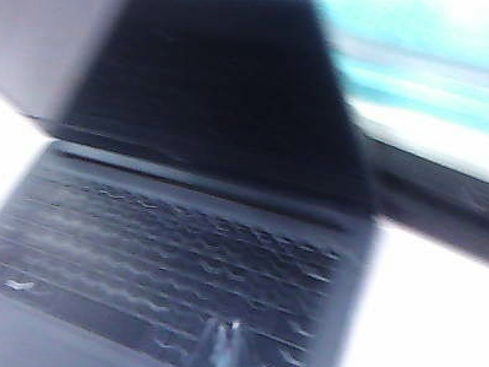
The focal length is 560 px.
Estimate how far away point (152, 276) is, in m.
0.41
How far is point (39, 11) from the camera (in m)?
0.30
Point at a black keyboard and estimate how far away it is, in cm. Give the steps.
Pixel: (128, 265)
Edge pixels: (125, 346), (169, 202)
Size in pixels = √((169 − 125)² + (346 − 202)²) = 151 px
True size ≈ 10.7 cm
Depth = focal length × true size ÷ size in pixels = 560 × 10.7 ÷ 151 = 39.7 cm
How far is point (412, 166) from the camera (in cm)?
37.5
